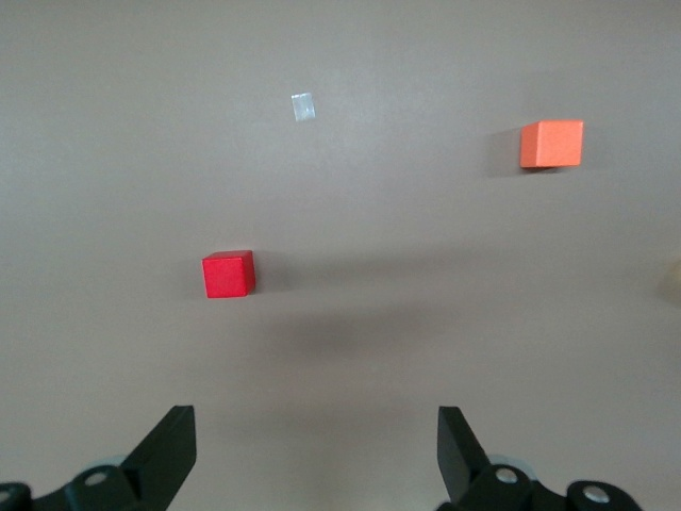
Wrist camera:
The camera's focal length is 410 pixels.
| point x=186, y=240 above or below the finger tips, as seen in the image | above |
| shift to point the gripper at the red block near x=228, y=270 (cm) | 12.5 left, 2.2 up |
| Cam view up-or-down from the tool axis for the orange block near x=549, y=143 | up |
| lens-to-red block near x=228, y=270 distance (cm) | 47.9 |
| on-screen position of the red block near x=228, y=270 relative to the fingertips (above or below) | above |
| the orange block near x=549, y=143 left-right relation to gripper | right |
